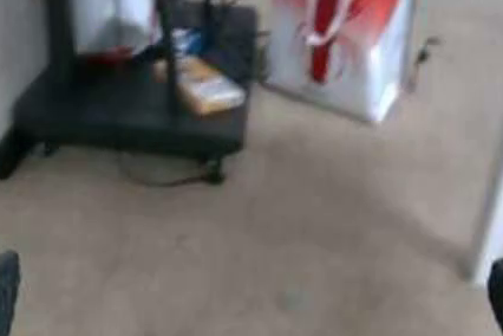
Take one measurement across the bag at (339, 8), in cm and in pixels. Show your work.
Actual span: about 29.4 cm
Endpoints: (273, 2), (410, 15)
Apparent span = sqrt((410 - 273)^2 + (15 - 2)^2) = 138 px
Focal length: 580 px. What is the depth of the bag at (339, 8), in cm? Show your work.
Depth = focal length * actual span / apparent span = 580 * 29.4 / 138 = 123.6 cm
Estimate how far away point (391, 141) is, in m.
1.188
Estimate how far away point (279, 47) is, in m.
1.298
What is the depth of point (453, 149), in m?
1.186
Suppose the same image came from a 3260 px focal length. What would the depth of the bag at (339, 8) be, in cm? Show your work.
Depth = focal length * actual span / apparent span = 3260 * 29.4 / 138 = 694.5 cm
